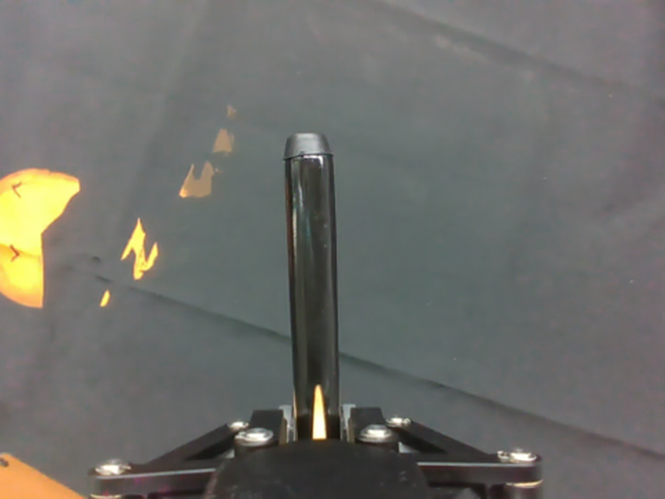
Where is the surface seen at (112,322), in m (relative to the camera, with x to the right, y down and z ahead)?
(-0.126, 0.042, 0.359)

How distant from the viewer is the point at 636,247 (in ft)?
1.30

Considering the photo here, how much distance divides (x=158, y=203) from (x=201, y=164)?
0.03 meters

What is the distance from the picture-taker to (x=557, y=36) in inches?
15.83

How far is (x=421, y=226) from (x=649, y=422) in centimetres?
18.4

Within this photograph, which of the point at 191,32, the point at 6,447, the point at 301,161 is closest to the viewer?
the point at 301,161

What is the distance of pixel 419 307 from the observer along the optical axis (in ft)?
1.25

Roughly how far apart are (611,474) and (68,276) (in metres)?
0.34

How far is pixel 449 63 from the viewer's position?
0.39m

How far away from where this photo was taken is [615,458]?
38.4 cm

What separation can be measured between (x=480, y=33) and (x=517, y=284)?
16.0 cm

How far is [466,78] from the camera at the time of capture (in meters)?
0.39

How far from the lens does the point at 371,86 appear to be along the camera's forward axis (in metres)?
0.39

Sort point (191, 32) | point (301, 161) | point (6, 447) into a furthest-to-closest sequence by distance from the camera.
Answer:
point (191, 32)
point (6, 447)
point (301, 161)

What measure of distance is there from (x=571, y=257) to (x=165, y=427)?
265 mm

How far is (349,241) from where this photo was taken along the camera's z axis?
0.38 meters

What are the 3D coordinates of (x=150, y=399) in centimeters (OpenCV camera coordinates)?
(-10.4, 8.6, 35.8)

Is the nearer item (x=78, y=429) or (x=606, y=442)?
(x=78, y=429)

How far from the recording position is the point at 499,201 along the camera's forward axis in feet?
1.28

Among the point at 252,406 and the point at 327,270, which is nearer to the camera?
the point at 327,270

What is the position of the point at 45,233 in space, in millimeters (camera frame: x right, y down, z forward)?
(-164, -9, 358)

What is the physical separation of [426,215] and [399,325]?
69 millimetres
